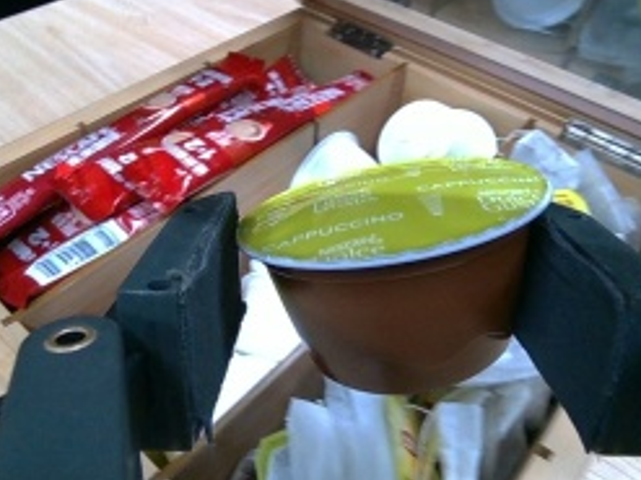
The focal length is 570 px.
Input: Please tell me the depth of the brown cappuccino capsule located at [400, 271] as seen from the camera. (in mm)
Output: 70 mm from the camera.
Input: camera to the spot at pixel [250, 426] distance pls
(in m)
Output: 0.160 m, roughly.
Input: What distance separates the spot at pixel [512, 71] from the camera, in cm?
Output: I'd estimate 25.0 cm.
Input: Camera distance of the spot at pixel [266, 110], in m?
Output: Somewhere near 0.244 m.
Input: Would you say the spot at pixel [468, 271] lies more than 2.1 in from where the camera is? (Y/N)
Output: Y.
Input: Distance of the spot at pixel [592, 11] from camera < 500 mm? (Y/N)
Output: Y.
